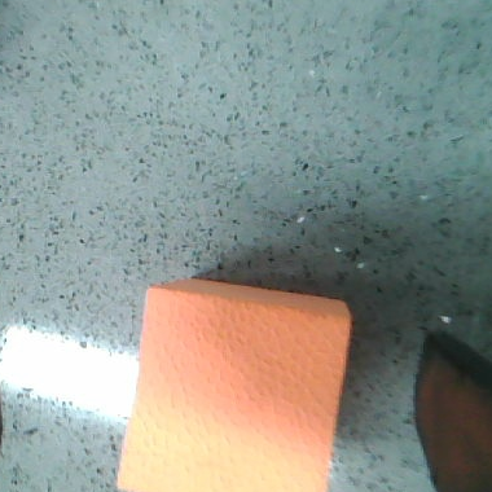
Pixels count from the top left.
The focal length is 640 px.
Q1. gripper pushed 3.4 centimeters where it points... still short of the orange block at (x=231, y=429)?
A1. yes

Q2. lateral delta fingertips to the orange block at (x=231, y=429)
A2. Approximately 0.4 centimeters to the right.

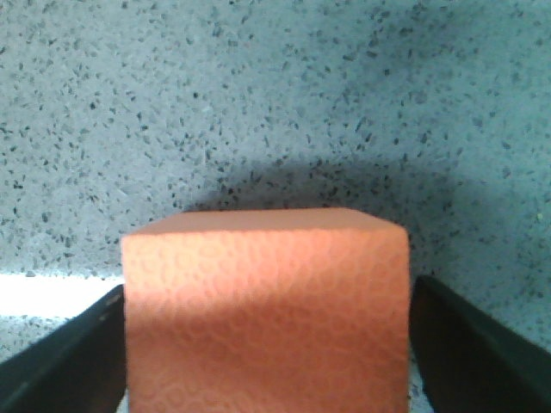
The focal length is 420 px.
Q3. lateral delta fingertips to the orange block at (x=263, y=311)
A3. Approximately 0.5 centimeters to the left.

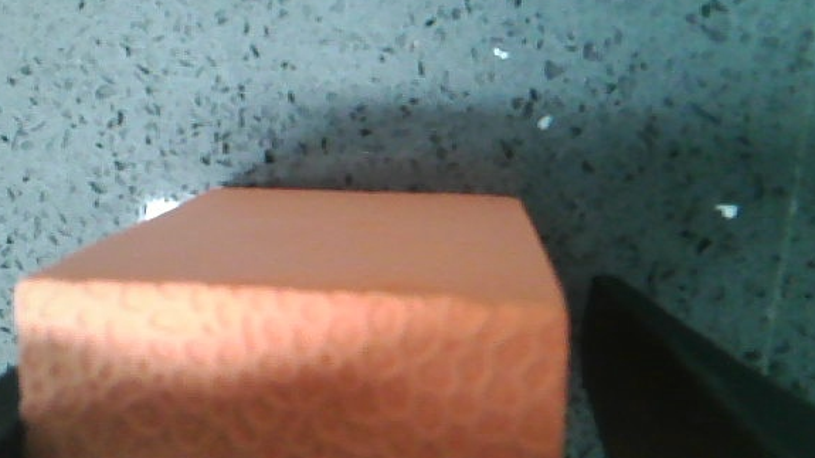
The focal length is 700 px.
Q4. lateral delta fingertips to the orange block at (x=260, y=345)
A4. Approximately 1.3 centimeters to the left.

